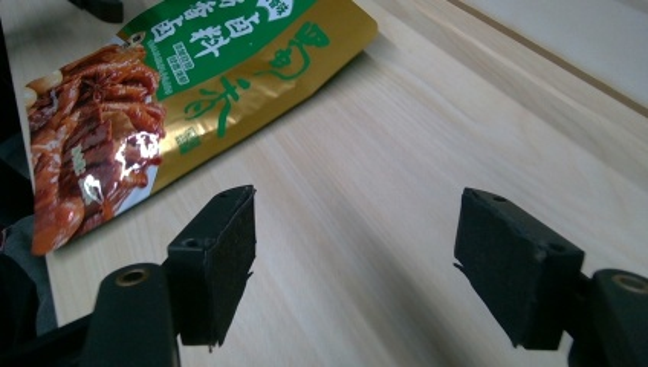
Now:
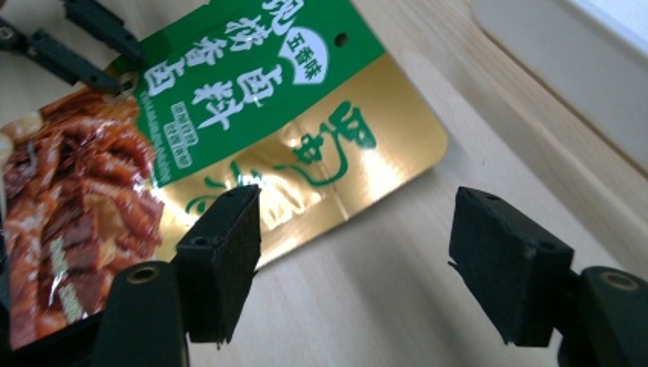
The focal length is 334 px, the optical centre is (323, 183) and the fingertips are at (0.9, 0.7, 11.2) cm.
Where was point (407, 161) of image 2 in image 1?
[351, 45]
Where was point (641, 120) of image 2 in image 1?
out of view
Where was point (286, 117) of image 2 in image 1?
[263, 42]
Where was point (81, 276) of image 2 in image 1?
[98, 167]
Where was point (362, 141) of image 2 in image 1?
[320, 42]
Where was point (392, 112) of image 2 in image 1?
[338, 19]
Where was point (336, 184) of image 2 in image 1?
[303, 74]
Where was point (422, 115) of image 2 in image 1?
[360, 16]
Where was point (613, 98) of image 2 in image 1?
out of view
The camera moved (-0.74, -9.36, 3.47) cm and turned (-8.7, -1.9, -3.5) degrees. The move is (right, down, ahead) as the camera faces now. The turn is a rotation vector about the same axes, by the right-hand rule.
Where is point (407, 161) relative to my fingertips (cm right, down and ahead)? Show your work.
In image 1: (351, 45)
Lens distortion: small
With the camera's turn undone = (351, 45) rotated by (8.7, 1.9, 3.5) degrees = (376, -17)
Shift in y = -17 - 161 = -178 px
Pixels from centre = -17 - 183 = -200 px
Depth = (focal length * move down - pixels from centre * move ahead) / shift = (334 * (-9.36) - (-200) * 3.47) / (-178) = (-3126.24 - (-694)) / (-178) = -2432.24 / (-178) = 13.7 cm
Right of the camera = (x - centre x) * depth / focal length = (407 - 323) * 13.7 / 334 = 3.4 cm
Down from the camera = (y - centre y) * depth / focal length = (161 - 183) * 13.7 / 334 = -0.9 cm
From the fingertips = (right, down, depth) - fingertips = (3.4, -0.9, 13.7) - (0.9, 0.7, 11.2) = (2.5, -1.6, 2.5) cm
Is that point where the fingertips would close? no
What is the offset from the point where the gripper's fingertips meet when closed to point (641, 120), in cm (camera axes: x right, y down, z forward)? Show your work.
In image 1: out of view, so can't triangulate
Depth ~ 10.8 cm
Right of the camera = (x - centre x) * depth / focal length = (641 - 323) * 10.8 / 334 = 10.3 cm
Down from the camera = (y - centre y) * depth / focal length = (120 - 183) * 10.8 / 334 = -2.0 cm
From the fingertips = (right, down, depth) - fingertips = (10.3, -2.0, 10.8) - (0.9, 0.7, 11.2) = (9.4, -2.7, -0.4) cm
Is that point where the fingertips would close? no
